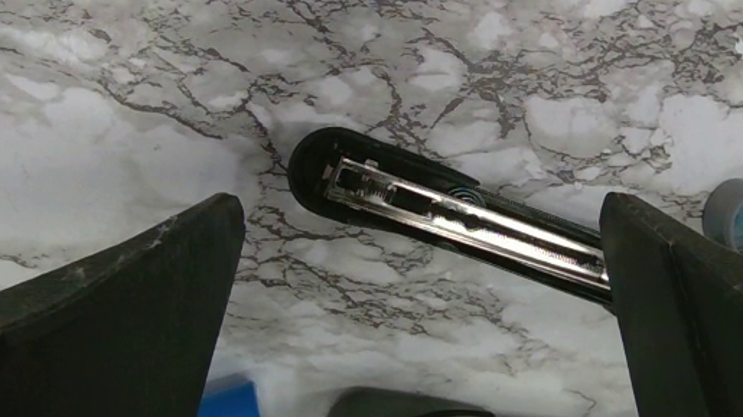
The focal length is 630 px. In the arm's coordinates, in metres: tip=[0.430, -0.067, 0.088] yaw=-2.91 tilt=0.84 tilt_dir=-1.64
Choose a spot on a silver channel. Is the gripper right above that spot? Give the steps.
Silver channel: pixel (544, 250)
Going straight down, the gripper lands at: (383, 179)
Offset right in the image: about 0.055 m
Offset up in the image: about -0.027 m
Image right, in the arm's axes = (cos(yaw), sin(yaw)) = (cos(-2.91), sin(-2.91)) = (-0.973, -0.230)
Image up, in the arm's axes = (-sin(yaw), cos(yaw)) = (0.230, -0.973)
Move = offset right * image right + offset up * image up = 0.055 * (-0.973, -0.230) + (-0.027) * (0.230, -0.973) = (-0.060, 0.014) m
New position = tip + move = (0.430, -0.067) + (-0.060, 0.014) = (0.370, -0.053) m
Length of the move = sqrt((-0.060)^2 + 0.014^2) = 0.062 m
Lined up (within 0.02 m)? 0.062 >= 0.02, so no
